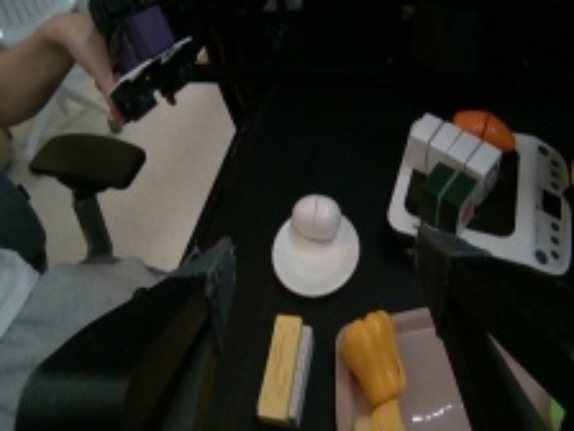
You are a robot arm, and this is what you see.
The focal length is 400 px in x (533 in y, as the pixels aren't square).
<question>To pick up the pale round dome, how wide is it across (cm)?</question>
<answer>5.4 centimetres wide.</answer>
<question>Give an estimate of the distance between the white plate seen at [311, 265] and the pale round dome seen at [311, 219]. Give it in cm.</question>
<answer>Approximately 3.8 centimetres.</answer>
